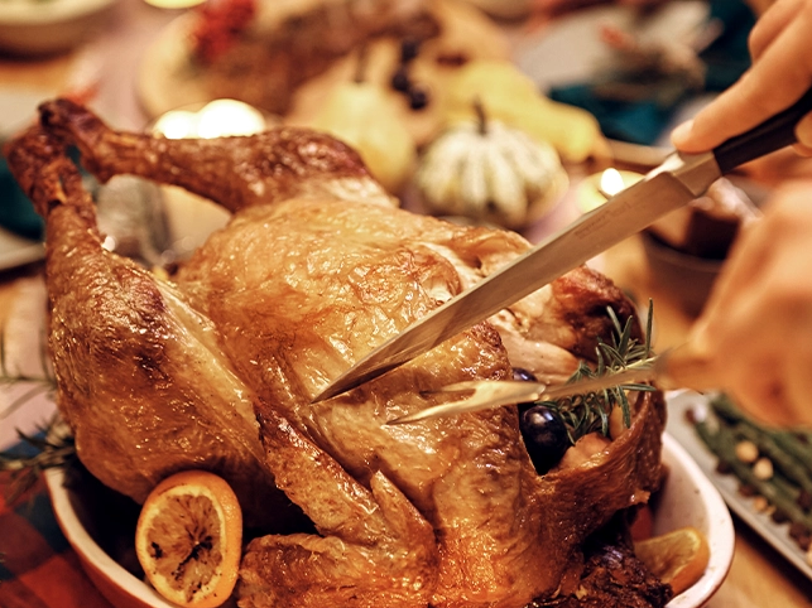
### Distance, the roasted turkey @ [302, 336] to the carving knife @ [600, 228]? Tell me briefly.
The straight-line distance between the roasted turkey @ [302, 336] and the carving knife @ [600, 228] is 16.1 centimetres.

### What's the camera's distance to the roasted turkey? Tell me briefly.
Along the camera's viewing axis, the roasted turkey is 72.5 centimetres out.

